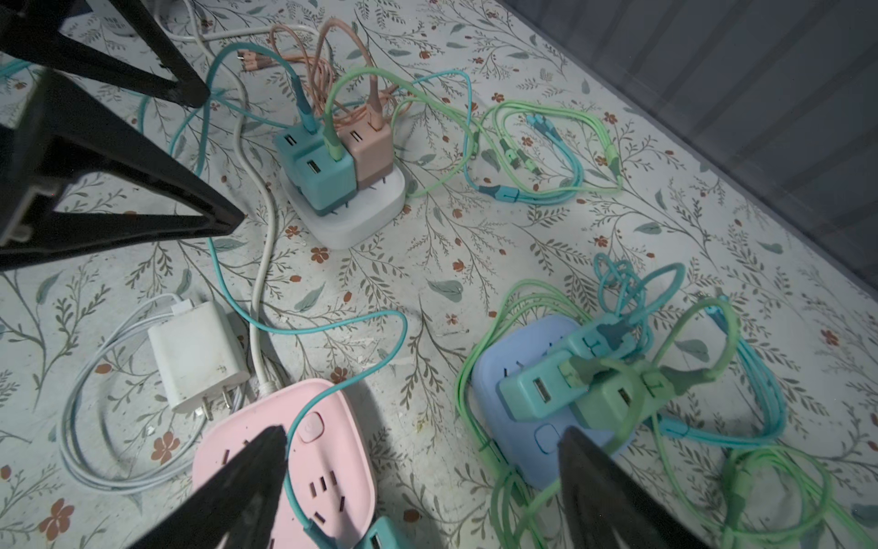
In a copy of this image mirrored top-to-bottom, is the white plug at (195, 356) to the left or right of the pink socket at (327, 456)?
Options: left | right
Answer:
left
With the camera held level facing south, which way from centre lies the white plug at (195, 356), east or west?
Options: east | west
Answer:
east
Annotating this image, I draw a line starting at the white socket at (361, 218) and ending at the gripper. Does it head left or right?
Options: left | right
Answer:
right
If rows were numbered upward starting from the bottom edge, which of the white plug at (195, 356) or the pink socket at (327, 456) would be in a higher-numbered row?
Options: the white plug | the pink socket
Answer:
the white plug
